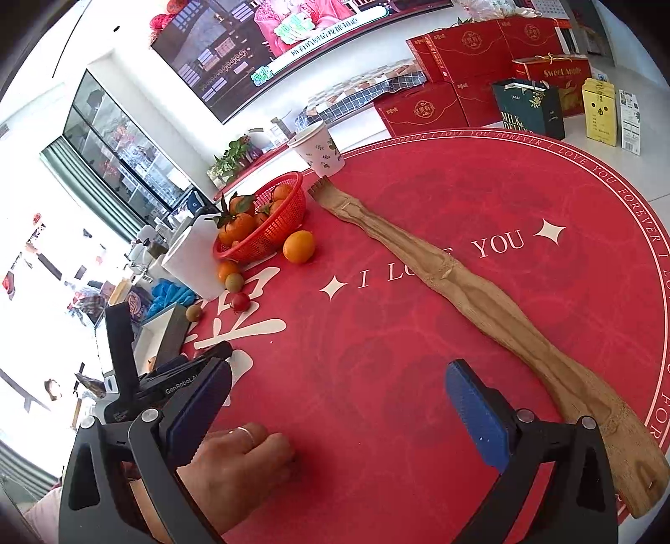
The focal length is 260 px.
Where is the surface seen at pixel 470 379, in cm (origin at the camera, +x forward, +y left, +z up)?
(8.7, -5.2, -3.7)

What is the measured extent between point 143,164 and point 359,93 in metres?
1.89

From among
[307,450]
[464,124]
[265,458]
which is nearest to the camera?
[265,458]

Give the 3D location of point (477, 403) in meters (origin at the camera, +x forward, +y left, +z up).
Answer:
(0.076, -0.050, -0.042)

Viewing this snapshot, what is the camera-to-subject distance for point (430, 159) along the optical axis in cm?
28.0

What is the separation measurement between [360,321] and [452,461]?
0.12m

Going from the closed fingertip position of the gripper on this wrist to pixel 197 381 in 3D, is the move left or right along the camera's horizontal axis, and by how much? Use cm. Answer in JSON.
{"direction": "left", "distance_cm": 5.5}

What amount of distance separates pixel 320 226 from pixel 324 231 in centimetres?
1.8

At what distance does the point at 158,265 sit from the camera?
0.40 m

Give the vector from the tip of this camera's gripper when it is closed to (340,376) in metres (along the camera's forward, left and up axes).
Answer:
(0.046, -0.001, -0.028)

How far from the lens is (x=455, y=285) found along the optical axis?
0.16 m

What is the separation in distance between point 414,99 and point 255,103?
3.863ft

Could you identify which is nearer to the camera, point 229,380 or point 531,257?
point 229,380

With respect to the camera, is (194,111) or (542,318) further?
(194,111)

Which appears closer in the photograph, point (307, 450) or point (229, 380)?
point (229, 380)

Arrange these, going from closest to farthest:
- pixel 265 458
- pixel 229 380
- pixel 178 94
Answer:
pixel 229 380 → pixel 265 458 → pixel 178 94

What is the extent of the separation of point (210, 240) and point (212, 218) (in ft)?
0.12

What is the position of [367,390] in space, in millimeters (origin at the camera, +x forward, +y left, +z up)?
(158, -19, -68)

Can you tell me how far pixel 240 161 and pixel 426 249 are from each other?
2014 mm

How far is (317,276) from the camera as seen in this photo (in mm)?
258

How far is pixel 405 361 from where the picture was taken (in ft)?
0.51

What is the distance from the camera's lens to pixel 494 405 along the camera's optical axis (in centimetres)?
6.9

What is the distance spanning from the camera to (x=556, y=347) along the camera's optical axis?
10.3cm

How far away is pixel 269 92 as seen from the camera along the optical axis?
1.41 m

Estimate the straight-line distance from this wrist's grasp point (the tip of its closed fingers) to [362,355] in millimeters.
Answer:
51

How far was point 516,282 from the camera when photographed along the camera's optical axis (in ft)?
0.46

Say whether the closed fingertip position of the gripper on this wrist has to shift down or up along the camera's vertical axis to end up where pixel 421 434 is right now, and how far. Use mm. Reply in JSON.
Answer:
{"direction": "down", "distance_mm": 47}
